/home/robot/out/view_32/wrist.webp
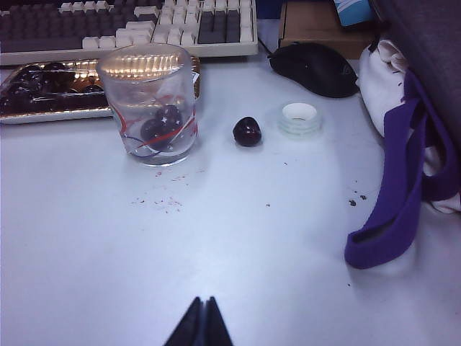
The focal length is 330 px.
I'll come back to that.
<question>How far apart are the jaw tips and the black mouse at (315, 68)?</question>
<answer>359mm</answer>
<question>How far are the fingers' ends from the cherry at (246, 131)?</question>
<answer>239mm</answer>
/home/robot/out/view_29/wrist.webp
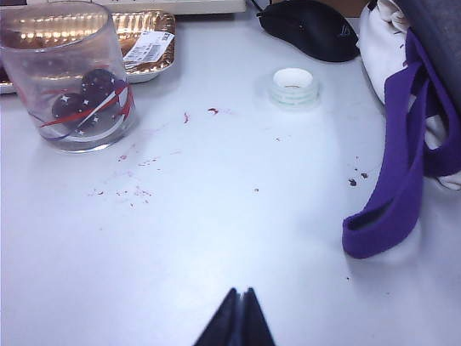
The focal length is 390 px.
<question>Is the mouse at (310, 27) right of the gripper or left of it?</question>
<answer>right</answer>
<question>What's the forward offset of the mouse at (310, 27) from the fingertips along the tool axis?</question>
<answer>349mm</answer>
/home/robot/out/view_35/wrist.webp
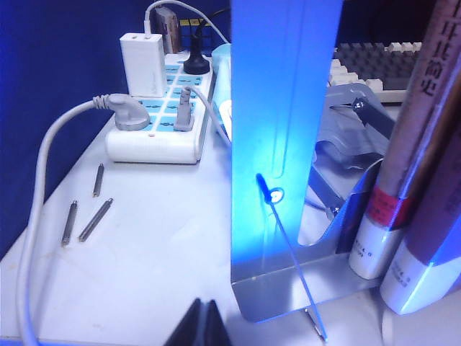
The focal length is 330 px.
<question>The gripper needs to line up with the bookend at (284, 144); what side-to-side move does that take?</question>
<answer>right by 31mm</answer>
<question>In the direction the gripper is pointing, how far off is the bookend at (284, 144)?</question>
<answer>80mm</answer>
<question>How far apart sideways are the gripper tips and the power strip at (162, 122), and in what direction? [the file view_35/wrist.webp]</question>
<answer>left by 73mm</answer>
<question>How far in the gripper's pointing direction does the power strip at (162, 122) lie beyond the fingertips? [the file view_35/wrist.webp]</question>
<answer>269mm</answer>
